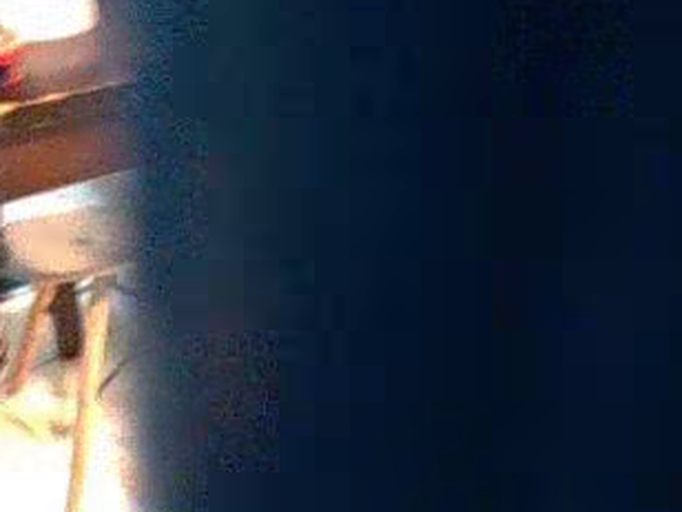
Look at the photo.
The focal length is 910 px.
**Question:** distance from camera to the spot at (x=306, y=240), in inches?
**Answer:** It's 2.7 in away.

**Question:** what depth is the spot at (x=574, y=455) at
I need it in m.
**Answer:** Estimated at 0.071 m.

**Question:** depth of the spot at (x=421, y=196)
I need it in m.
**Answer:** Estimated at 0.068 m.

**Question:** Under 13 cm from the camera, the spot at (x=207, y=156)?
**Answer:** Yes

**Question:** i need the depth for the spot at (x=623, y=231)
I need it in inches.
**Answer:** 2.7 in from the camera.

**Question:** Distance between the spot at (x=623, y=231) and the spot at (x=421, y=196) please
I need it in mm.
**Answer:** approx 14 mm

